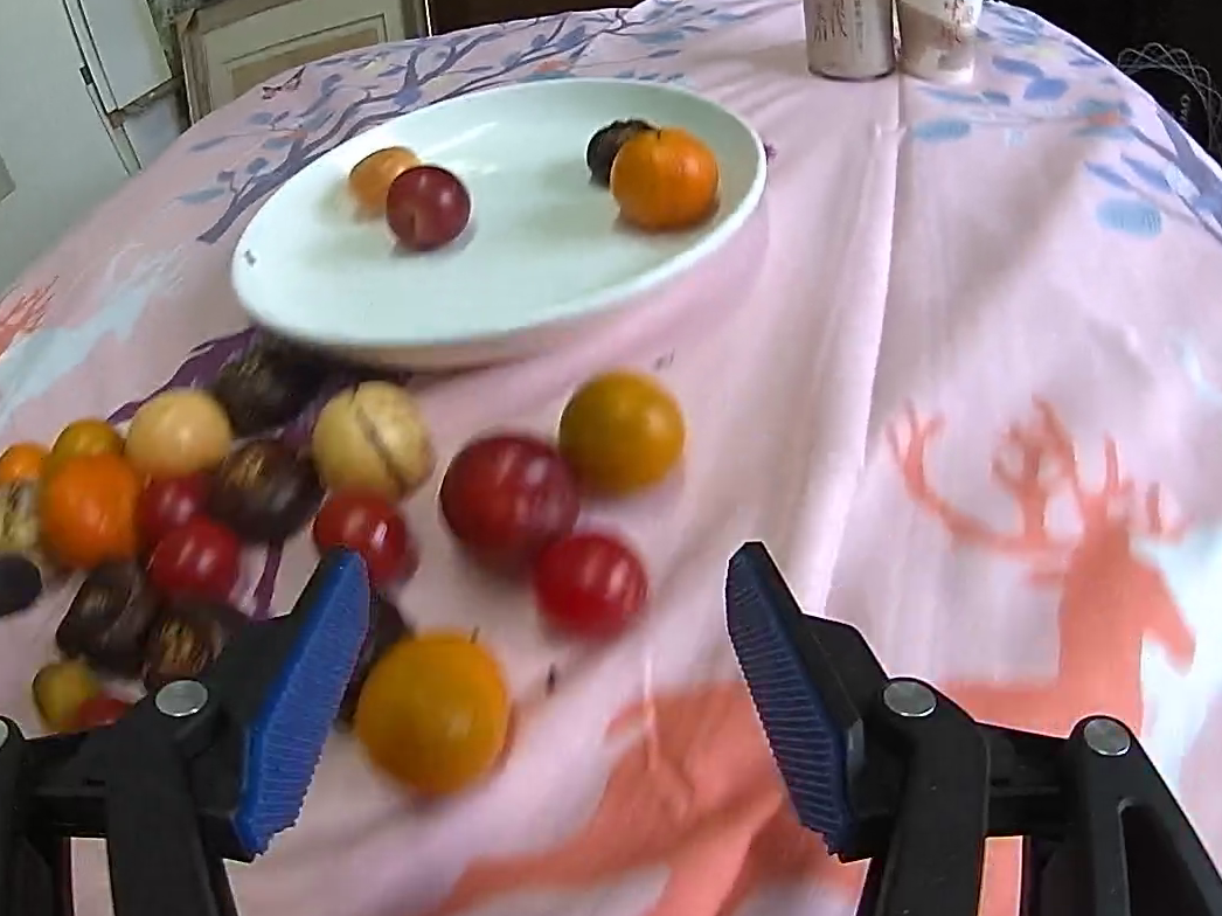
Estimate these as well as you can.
Do you know how wide the small red fruit at (589, 580) is? Measure in centimeters. Answer: about 3.0 centimeters
Can you tell me which is farther away, the small red fruit at (589, 580) or the pink cloth at (1070, 304)? Answer: the pink cloth
Taking depth into account, what's the distance between the small red fruit at (589, 580) and the pink cloth at (1070, 304)? Measure in centimeters. Answer: about 21.3 centimeters
i need the depth for the orange at (431, 709)
Measure in centimeters. Answer: about 14.6 centimeters
